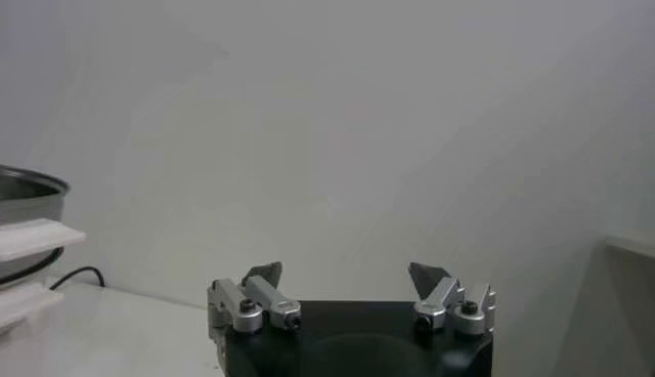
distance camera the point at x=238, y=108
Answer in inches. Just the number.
23.4
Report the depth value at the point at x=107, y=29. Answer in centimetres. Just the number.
60.0
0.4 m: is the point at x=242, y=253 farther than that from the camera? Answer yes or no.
yes
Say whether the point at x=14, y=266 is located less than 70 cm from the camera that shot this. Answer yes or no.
yes
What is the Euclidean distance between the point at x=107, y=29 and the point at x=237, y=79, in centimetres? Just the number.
25.4
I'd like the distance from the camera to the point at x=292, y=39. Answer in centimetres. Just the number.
56.8
